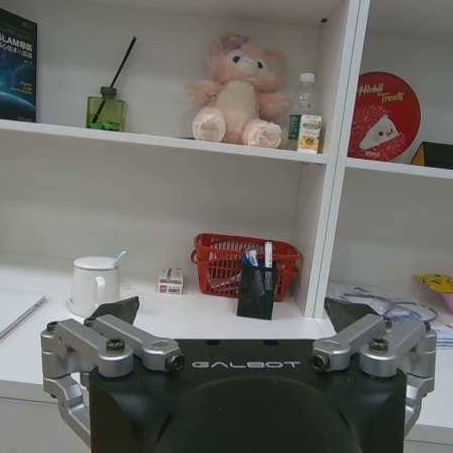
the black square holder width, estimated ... 7 centimeters.
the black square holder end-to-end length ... 11 centimeters.
